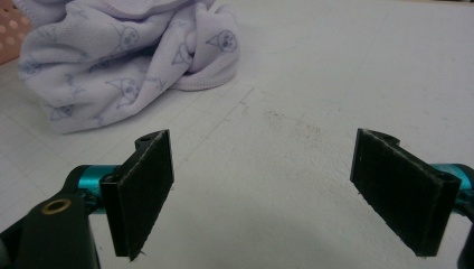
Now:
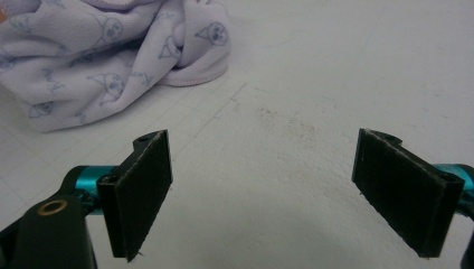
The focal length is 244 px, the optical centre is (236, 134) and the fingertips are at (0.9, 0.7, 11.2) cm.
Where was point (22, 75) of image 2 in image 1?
[47, 80]
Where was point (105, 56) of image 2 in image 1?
[121, 62]
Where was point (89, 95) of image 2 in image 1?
[107, 99]
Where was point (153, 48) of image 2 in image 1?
[167, 55]
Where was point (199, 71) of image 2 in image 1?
[210, 76]
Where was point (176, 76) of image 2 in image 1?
[187, 81]
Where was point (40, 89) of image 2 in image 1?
[63, 93]
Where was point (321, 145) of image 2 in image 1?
[326, 145]
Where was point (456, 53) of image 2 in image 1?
[456, 58]
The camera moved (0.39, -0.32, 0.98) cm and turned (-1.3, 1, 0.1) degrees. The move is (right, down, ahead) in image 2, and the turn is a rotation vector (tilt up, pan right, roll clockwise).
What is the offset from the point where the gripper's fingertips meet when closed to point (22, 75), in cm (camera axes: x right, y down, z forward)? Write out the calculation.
In image 1: (47, 80)
Lens distortion: small
Without the rotation = (47, 80) rotated by (1.3, -1, -0.1) degrees = (39, 74)
Parallax in x = 39 - 22 = 17 px
Pixels from centre = 39 - 236 = -197 px
Depth = (focal length * move right - pixels from centre * move ahead) / parallax = (244 * 0.39 - (-197) * 0.98) / 17 = (95.16 - (-193.06)) / 17 = 288.22 / 17 = 17.0 cm
Right of the camera ~ -15.1 cm
Down from the camera ~ -4.1 cm
Offset = (right, down, depth) - fingertips = (-15.1, -4.1, 17.0) - (0.9, 0.7, 11.2) = (-16.0, -4.8, 5.8) cm
Would closing now pinch that exact spot? no
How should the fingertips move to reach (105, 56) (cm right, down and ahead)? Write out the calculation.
In image 1: (121, 62)
Lens distortion: small
Without the rotation = (121, 62) rotated by (1.3, -1, -0.1) degrees = (115, 56)
Parallax in x = 115 - 105 = 10 px
Pixels from centre = 115 - 236 = -121 px
Depth = (focal length * move right - pixels from centre * move ahead) / parallax = (244 * 0.39 - (-121) * 0.98) / 10 = (95.16 - (-118.58)) / 10 = 213.74 / 10 = 21.4 cm
Right of the camera = (x - centre x) * depth / focal length = (105 - 236) * 21.4 / 244 = -11.5 cm
Down from the camera = (y - centre y) * depth / focal length = (56 - 134) * 21.4 / 244 = -6.8 cm
Offset = (right, down, depth) - fingertips = (-11.5, -6.8, 21.4) - (0.9, 0.7, 11.2) = (-12.4, -7.5, 10.2) cm
Would closing now pinch that exact spot? no
